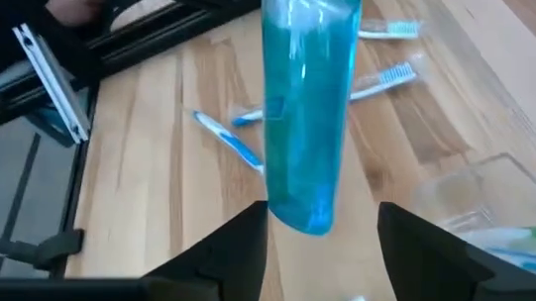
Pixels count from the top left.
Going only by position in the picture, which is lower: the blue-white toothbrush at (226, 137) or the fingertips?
the fingertips
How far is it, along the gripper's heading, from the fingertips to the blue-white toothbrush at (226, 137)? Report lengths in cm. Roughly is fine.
about 22cm
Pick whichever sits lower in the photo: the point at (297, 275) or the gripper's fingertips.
the point at (297, 275)
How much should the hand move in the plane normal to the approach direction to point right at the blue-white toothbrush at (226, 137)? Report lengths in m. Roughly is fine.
0.08m to the left, 0.04m down
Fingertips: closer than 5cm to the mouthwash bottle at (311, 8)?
no
